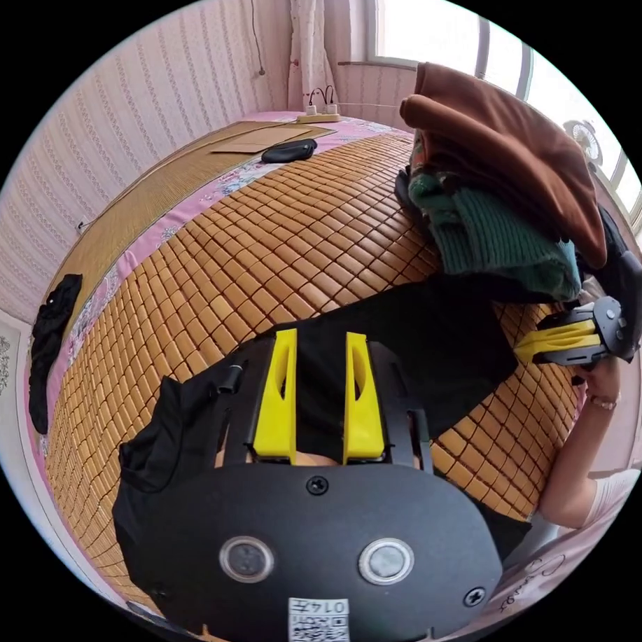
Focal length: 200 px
Of the spot at pixel 195,309 and the spot at pixel 461,185, nearest the camera position is the spot at pixel 461,185.
Of the pair the spot at pixel 311,384 and the spot at pixel 371,180, the one farther out is the spot at pixel 371,180.
The spot at pixel 257,193 has a depth from the camera of 39.8 cm.
In the real scene, the spot at pixel 461,185 and the spot at pixel 371,180 are separated by 29.2 cm, point to point.
